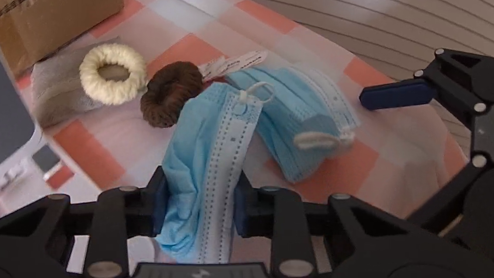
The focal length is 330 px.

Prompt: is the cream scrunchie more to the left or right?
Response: left

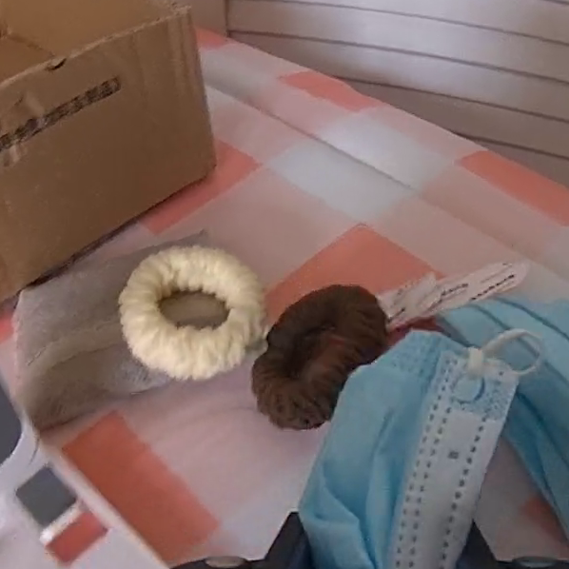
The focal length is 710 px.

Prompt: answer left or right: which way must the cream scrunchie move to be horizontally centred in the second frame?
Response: right

